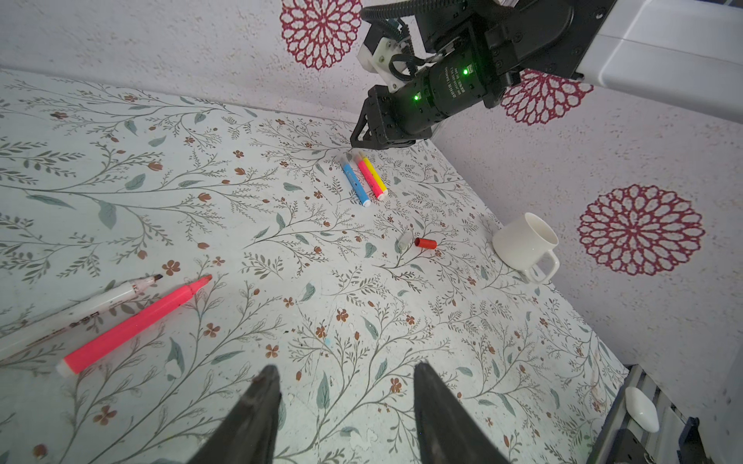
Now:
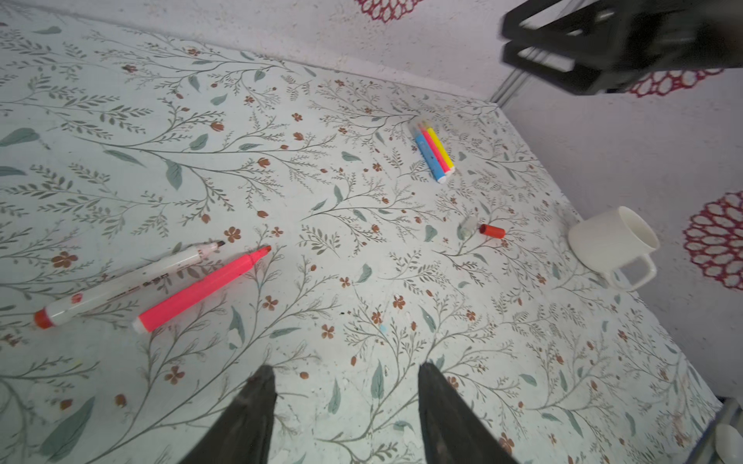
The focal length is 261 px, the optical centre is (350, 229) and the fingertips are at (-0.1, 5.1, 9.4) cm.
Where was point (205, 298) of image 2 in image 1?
[141, 333]
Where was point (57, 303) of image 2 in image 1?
out of view
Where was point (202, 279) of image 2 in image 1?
[137, 314]
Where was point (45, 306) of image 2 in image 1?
out of view
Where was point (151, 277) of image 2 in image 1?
[79, 317]
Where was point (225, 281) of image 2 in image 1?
[162, 313]
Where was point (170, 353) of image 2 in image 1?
[99, 393]
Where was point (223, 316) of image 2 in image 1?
[160, 348]
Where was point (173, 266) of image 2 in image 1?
[104, 304]
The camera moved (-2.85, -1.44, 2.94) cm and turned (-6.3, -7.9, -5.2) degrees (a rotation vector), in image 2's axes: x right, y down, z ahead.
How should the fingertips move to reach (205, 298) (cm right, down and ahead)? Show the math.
Same point in image 1: (141, 333)
Lens distortion: small, but non-square pixels can throw off triangulation
Estimated depth ≈ 23.7 cm
Right of the camera ≈ -13.0 cm
Down from the camera ≈ 5.9 cm
Offset = (right, down, depth) − fingertips = (-13.0, 5.9, 23.7) − (-0.1, 5.1, 9.4) = (-12.9, 0.8, 14.3) cm
If I closed now, would that point be between the fingertips? no
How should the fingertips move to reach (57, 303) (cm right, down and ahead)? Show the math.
Same point in image 1: out of view, so can't triangulate
Estimated depth ≈ 18.7 cm
Right of the camera ≈ -21.1 cm
Down from the camera ≈ 5.0 cm
Offset = (right, down, depth) − fingertips = (-21.1, 5.0, 18.7) − (-0.1, 5.1, 9.4) = (-21.0, -0.1, 9.3) cm
If I closed now, would that point be between the fingertips? no
